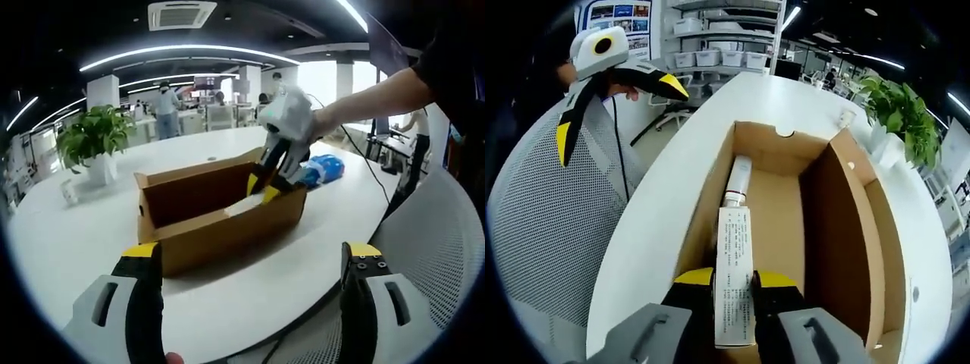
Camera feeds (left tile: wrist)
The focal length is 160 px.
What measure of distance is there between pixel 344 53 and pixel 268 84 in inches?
139.68

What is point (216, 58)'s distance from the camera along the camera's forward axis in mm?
4504

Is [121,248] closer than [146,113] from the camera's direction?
Yes

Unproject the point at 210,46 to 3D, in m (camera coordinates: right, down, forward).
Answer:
(-1.058, -3.600, 3.300)

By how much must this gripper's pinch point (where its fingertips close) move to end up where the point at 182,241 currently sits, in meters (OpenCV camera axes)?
(-0.083, 0.033, 0.060)

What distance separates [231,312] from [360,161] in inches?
31.40

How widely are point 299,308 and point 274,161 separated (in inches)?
9.73

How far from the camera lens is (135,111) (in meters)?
3.989

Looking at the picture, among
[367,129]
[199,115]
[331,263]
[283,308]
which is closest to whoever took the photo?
[283,308]

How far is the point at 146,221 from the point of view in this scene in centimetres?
22.1

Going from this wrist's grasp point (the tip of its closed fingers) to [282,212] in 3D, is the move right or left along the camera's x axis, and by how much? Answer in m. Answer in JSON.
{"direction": "right", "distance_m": 0.060}

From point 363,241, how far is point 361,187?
25.5 centimetres

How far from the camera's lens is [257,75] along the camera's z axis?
19.485ft

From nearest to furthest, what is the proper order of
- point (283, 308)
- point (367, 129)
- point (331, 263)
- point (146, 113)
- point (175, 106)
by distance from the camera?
point (283, 308) < point (331, 263) < point (367, 129) < point (175, 106) < point (146, 113)

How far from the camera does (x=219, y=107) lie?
284.5cm

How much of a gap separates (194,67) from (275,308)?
7053mm

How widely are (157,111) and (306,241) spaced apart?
2.923m

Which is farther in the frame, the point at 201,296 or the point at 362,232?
the point at 362,232

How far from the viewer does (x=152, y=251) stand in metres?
0.083

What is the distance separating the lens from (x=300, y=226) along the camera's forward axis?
0.310 meters

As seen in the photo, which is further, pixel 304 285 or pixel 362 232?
pixel 362 232

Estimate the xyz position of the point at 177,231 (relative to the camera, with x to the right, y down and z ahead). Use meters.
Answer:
(-0.146, 0.112, 0.290)

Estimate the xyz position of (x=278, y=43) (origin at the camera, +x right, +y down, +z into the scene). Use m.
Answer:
(0.916, -4.139, 3.691)

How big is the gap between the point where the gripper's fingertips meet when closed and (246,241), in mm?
138

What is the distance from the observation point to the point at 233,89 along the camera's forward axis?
3616 millimetres

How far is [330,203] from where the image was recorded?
1.226 feet

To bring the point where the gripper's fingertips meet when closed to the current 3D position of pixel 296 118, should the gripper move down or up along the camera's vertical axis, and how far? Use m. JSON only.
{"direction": "up", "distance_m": 0.132}
